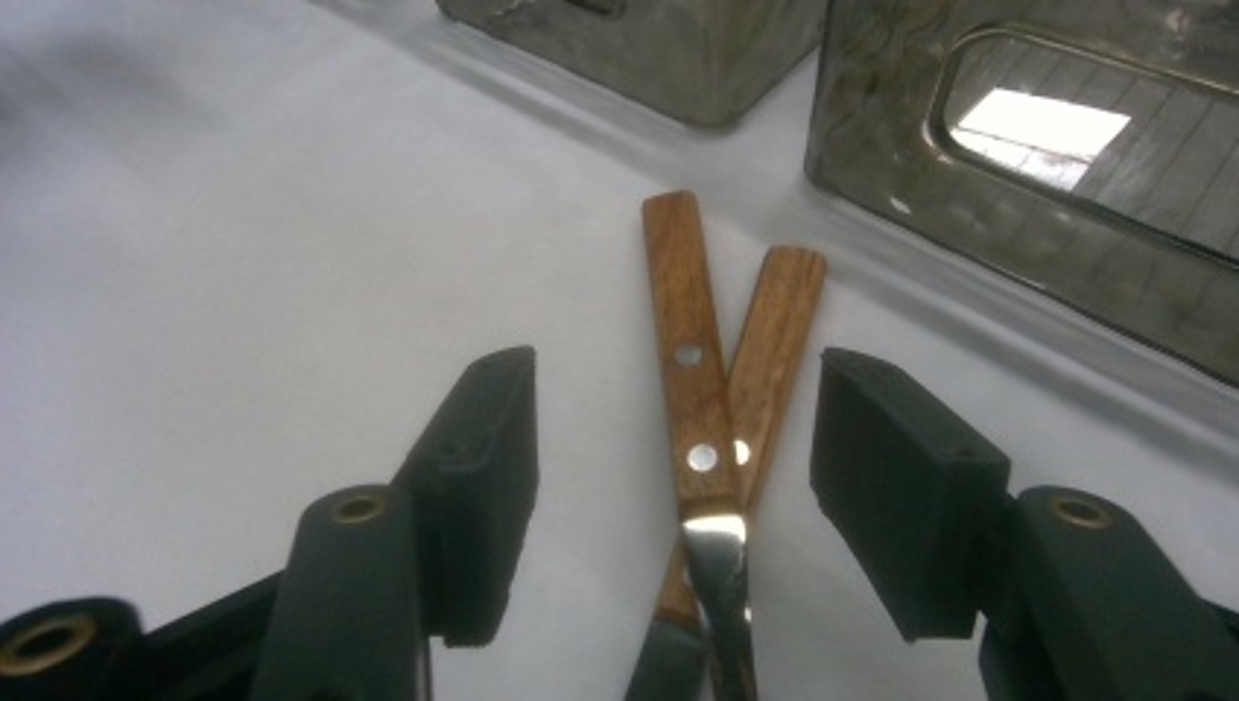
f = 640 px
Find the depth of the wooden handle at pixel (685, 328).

5.9 in

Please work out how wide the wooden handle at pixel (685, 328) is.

0.5 in

